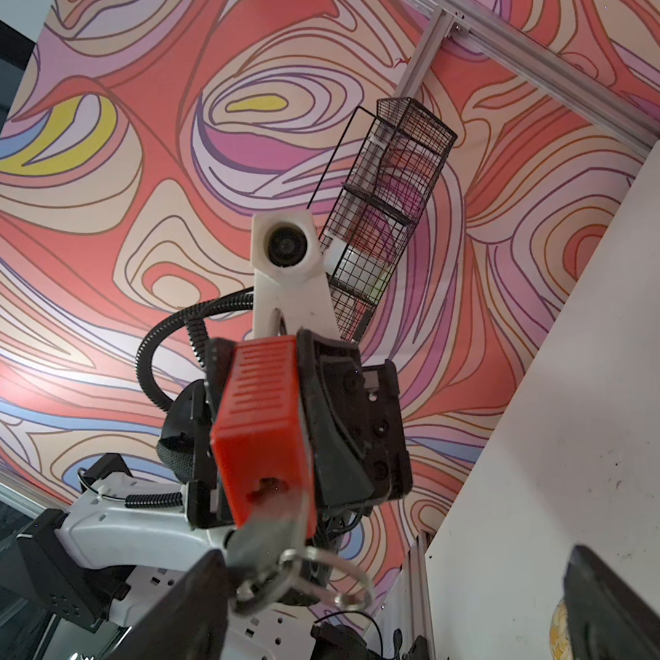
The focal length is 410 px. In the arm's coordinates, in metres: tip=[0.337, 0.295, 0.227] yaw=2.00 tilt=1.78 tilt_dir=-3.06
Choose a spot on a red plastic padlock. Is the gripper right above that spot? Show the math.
Red plastic padlock: at (261, 425)
Going straight down, the gripper lands at: (385, 568)
Offset right in the picture ≈ 0.010 m (measured in the arm's xy plane; from this camera angle, the point appears left of the landing spot)
Offset up in the picture ≈ 0.007 m
Picture right, in the arm's axes = (cos(yaw), sin(yaw)) = (cos(2.00), sin(2.00)) = (-0.416, 0.909)
Picture up, in the arm's axes = (-sin(yaw), cos(yaw)) = (-0.909, -0.416)
Move = offset right · picture right + offset up · picture up = 0.010 · (-0.416, 0.909) + 0.007 · (-0.909, -0.416) = (-0.011, 0.006) m
Goal = tip + move = (0.337, 0.295) + (-0.011, 0.006) = (0.326, 0.301) m
Distance to move = √((-0.011)² + 0.006²) = 0.013 m
Lined up (within 0.02 m)? 0.013 < 0.02, so yes
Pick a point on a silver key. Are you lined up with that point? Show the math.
Silver key: at (271, 527)
Going straight down, the gripper lands at: (385, 568)
Offset right in the picture ≈ -0.010 m
Offset up in the picture ≈ 0.008 m
Picture right, in the arm's axes = (cos(yaw), sin(yaw)) = (cos(2.00), sin(2.00)) = (-0.416, 0.909)
Picture up, in the arm's axes = (-sin(yaw), cos(yaw)) = (-0.909, -0.416)
Move = offset right · picture right + offset up · picture up = -0.010 · (-0.416, 0.909) + 0.008 · (-0.909, -0.416) = (-0.003, -0.012) m
Goal = tip + move = (0.337, 0.295) + (-0.003, -0.012) = (0.334, 0.283) m
Distance to move = √((-0.003)² + (-0.012)²) = 0.012 m
Lined up (within 0.02 m)? 0.012 < 0.02, so yes
